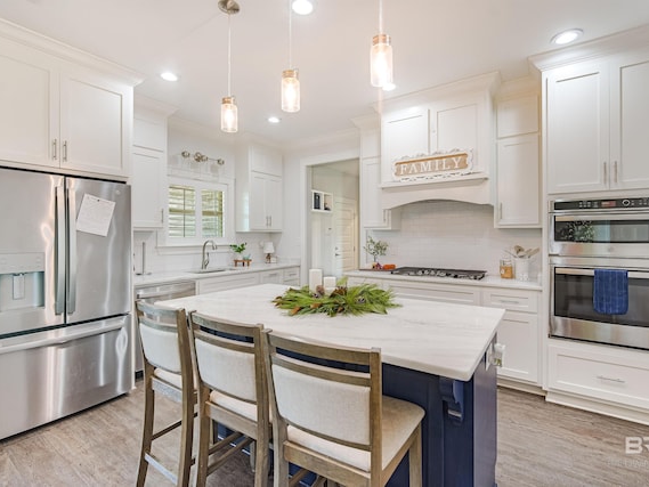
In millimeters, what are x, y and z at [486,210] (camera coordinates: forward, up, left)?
(3501, 356, -1749)

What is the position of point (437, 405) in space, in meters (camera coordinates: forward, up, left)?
(1.30, -0.64, -0.45)

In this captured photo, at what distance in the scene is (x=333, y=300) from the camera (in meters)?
1.75

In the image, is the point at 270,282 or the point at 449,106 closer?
the point at 449,106

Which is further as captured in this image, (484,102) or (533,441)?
(484,102)

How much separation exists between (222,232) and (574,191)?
13.4 ft

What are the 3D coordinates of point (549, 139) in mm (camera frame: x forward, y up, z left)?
(2619, 842, -1827)

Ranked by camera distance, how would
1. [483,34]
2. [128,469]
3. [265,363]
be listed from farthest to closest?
[483,34] > [128,469] > [265,363]

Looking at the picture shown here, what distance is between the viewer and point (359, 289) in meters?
1.88

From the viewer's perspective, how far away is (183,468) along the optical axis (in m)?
1.56

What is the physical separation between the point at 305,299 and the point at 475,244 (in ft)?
8.22

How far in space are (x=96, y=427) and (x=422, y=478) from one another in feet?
7.74

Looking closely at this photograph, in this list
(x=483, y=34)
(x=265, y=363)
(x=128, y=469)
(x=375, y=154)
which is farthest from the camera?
(x=375, y=154)

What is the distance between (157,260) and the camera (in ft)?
13.0

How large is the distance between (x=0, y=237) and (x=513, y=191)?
4.03 m

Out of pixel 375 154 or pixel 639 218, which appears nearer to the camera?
pixel 639 218

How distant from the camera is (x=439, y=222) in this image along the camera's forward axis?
3833 mm

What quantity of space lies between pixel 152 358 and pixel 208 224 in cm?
316

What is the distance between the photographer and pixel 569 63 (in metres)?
2.53

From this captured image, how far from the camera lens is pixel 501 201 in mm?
3151

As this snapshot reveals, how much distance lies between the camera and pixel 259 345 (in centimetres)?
120

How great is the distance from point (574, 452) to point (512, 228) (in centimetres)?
197

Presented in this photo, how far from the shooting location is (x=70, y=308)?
2.54 metres
